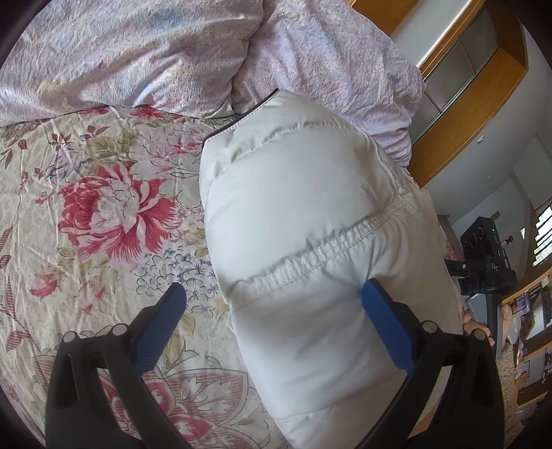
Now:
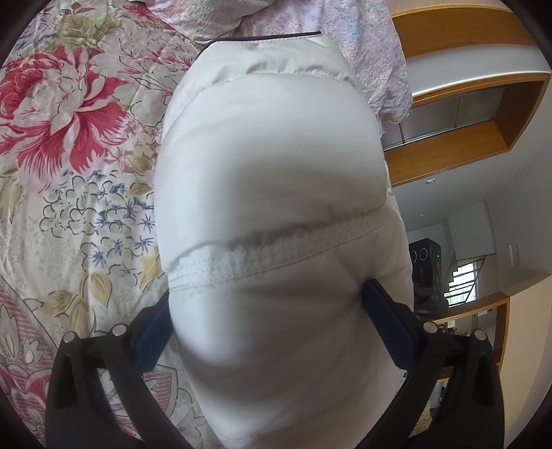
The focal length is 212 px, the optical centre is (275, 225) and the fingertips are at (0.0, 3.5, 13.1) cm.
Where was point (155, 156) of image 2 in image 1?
[205, 230]
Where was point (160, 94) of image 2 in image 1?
[194, 179]
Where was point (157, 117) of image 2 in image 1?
[198, 198]
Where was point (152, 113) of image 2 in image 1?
[193, 197]
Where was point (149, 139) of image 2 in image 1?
[198, 216]
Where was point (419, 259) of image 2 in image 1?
[478, 239]
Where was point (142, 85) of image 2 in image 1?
[178, 177]
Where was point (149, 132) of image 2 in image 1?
[196, 211]
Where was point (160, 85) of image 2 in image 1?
[191, 172]
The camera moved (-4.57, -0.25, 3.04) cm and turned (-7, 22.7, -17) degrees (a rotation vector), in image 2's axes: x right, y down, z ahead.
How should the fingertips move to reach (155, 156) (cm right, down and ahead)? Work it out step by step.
Same point in image 1: (205, 230)
Lens distortion: too large to triangulate
Depth ~ 11.8 cm
Right of the camera ~ -7.8 cm
Down from the camera ~ -4.5 cm
Offset = (right, down, depth) - fingertips = (-7.8, -4.5, 11.8) - (0.0, 3.5, 13.1) = (-7.8, -8.0, -1.3) cm
Between the fingers? no
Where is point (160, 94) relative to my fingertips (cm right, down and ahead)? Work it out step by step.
Same point in image 1: (194, 179)
Lens distortion: too large to triangulate
Depth ~ 12.5 cm
Right of the camera ~ -8.9 cm
Down from the camera ~ -10.3 cm
Offset = (right, down, depth) - fingertips = (-8.9, -10.3, 12.5) - (0.0, 3.5, 13.1) = (-8.9, -13.8, -0.6) cm
Between the fingers? no
